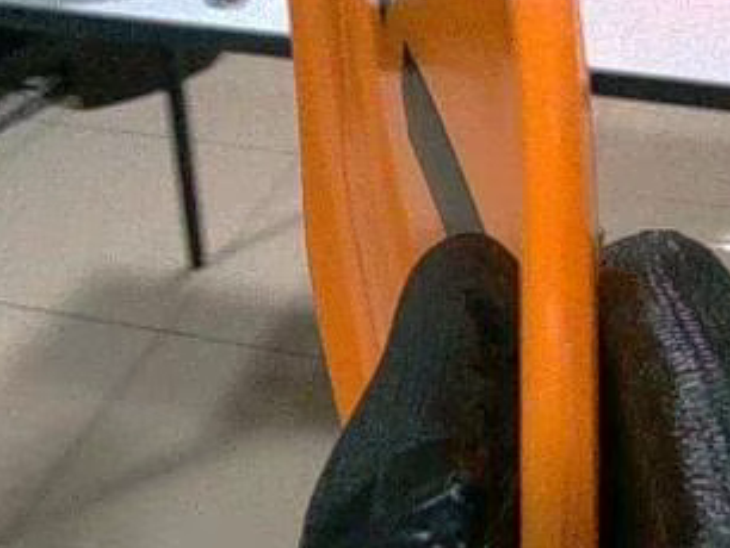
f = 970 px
(1) What distance is pixel (373, 418) from the camera at?
Solution: 7 cm
(2) What's the camera depth reading for pixel (382, 191)?
Solution: 17 cm
(3) What margin of depth does pixel (48, 13) have over pixel (492, 439)?
Solution: 48 cm
(4) Estimate depth: pixel (406, 160).
Solution: 16 cm
(5) Tell me the distance between the camera and pixel (724, 89).
Solution: 43 cm
(6) camera to pixel (366, 91) distance pls
Solution: 17 cm
(7) Report the point-to-point distance between pixel (366, 91) and pixel (406, 160).
Solution: 2 cm
(8) I'm wondering how far pixel (724, 89) is from pixel (373, 418).
Solution: 41 cm
